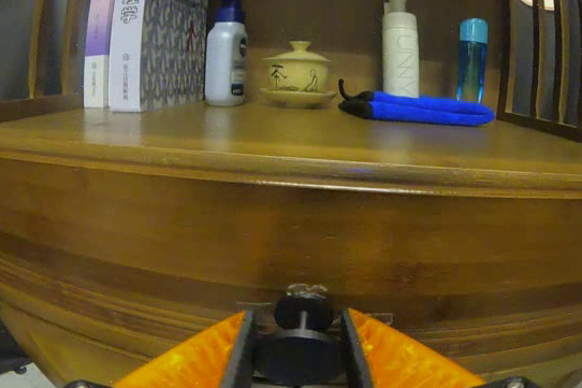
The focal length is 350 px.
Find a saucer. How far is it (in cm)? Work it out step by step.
Pixel: (299, 99)
Edge pixels: (265, 97), (331, 99)
Span in the image = √((331 − 265)² + (99 − 97)²) = 66 px
True span ≈ 7.0 cm
Depth = focal length × true span / span in the image = 350 × 7.0 / 66 = 37.1 cm
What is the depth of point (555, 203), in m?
0.14
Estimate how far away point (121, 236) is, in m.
0.16
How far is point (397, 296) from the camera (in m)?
0.15
